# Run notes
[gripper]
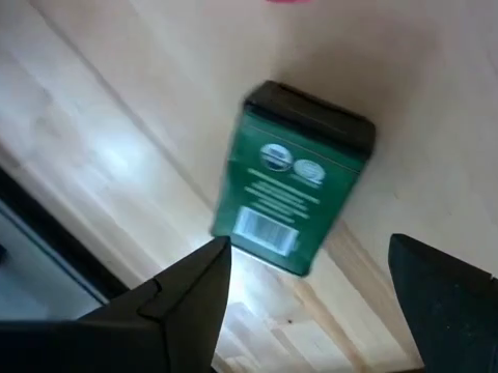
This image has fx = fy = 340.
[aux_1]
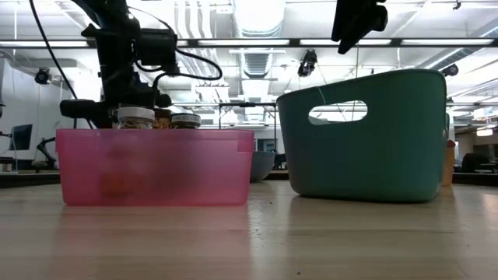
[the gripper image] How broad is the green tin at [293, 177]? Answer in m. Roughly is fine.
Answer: ~0.06 metres
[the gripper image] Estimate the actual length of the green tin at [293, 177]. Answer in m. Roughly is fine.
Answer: ~0.08 metres
